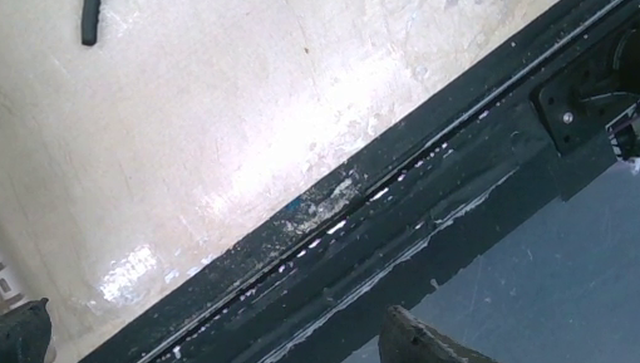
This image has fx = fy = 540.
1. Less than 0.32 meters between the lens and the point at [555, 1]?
nope
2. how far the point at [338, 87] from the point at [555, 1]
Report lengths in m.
0.207 meters
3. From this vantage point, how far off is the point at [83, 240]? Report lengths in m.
0.382 meters
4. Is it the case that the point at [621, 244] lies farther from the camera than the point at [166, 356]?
yep
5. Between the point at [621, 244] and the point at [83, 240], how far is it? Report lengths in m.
0.512 meters
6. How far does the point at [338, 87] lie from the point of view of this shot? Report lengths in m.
0.436 meters
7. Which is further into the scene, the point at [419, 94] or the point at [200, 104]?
the point at [419, 94]
